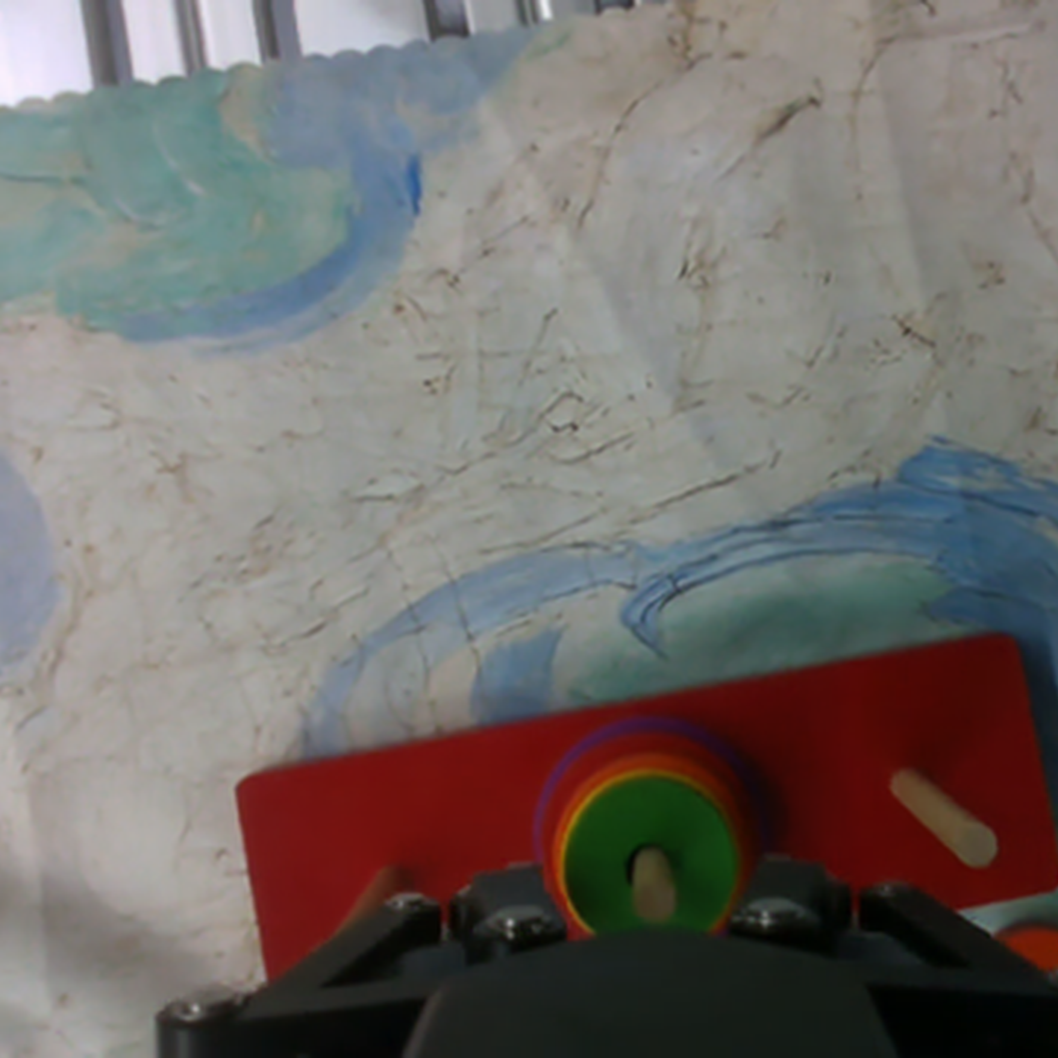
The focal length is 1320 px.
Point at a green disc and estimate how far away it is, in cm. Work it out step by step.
Location: (650, 809)
Endpoints: (565, 856), (735, 852)
Size in the image = sqrt((735 - 565)**2 + (856 - 852)**2) = 170 px
Real size ~ 3.4 cm
Distance = focal length * real size / size in the image = 1320 * 3.4 / 170 = 26.4 cm
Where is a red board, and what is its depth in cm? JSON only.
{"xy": [421, 806], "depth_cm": 30.0}
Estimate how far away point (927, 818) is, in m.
0.26
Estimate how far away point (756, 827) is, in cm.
29.6
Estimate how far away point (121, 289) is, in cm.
31.1
